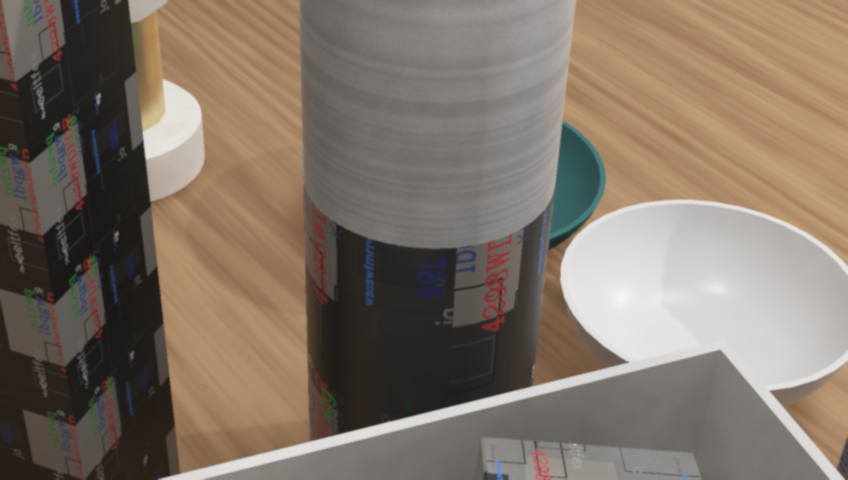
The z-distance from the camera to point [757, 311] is 63.7 cm.
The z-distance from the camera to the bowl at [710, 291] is 64.7 cm.
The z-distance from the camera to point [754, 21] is 90.4 cm.
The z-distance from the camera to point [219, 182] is 72.5 cm.
